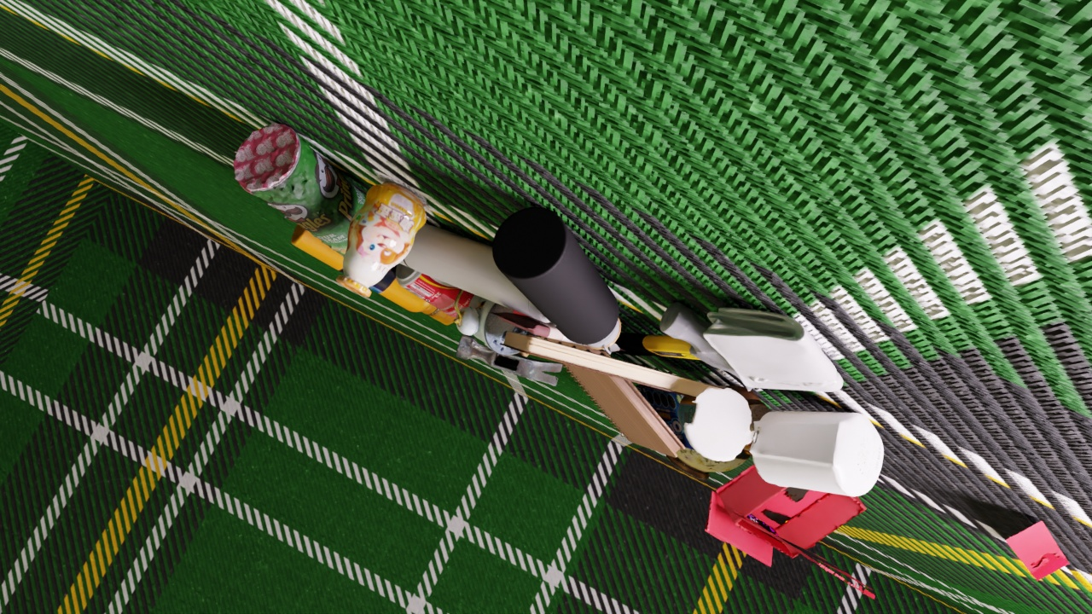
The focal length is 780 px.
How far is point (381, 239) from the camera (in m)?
0.726
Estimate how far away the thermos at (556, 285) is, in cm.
69.1
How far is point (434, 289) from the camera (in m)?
0.930
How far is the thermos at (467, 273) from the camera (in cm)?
81.4
